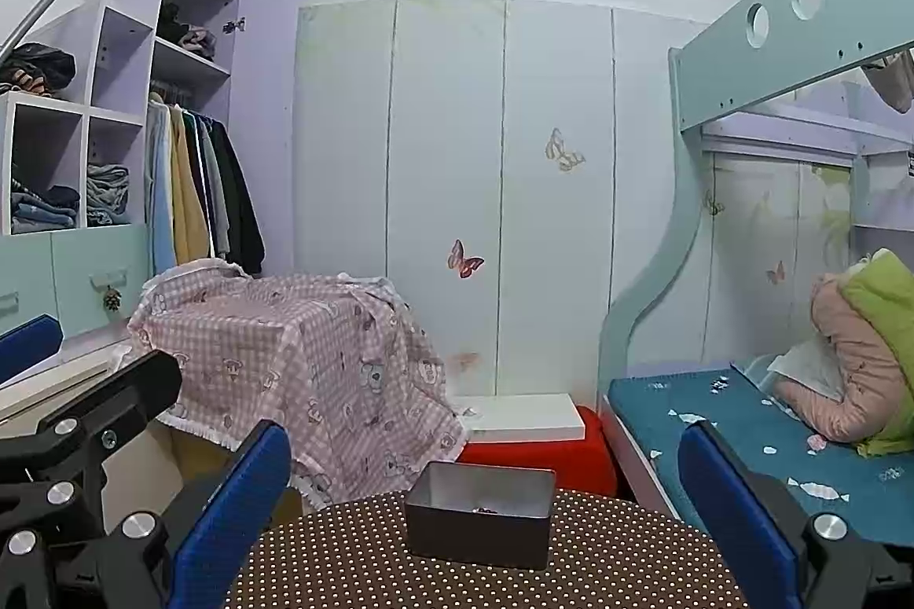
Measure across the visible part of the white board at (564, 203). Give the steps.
Physical size ≈ 38.6 cm
Edges: (502, 202), (611, 204)
Size in pixels = √((611 - 502)² + (204 - 202)²) = 109 px
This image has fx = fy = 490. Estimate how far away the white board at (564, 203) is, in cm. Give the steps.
Depth = focal length × physical size / size in pixels = 490 × 38.6 / 109 = 173.5 cm
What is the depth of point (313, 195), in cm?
164.1
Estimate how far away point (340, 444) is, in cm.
109.6
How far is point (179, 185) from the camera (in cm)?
113.4
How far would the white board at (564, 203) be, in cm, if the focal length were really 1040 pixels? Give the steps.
Depth = focal length × physical size / size in pixels = 1040 × 38.6 / 109 = 368.3 cm
